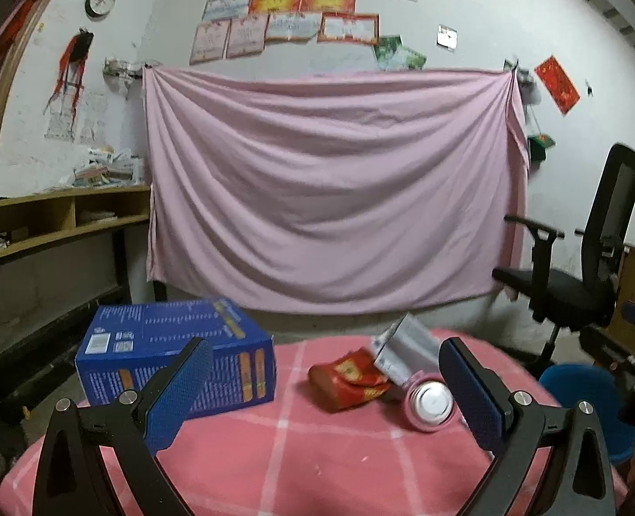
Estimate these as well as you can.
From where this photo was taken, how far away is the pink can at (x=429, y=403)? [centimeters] 19.8
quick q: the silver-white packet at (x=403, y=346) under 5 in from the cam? no
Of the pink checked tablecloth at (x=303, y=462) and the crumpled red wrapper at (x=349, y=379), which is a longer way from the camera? crumpled red wrapper
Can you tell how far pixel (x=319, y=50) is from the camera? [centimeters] 93.9
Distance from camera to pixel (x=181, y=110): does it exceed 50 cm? yes
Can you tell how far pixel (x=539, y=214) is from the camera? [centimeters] 100.7
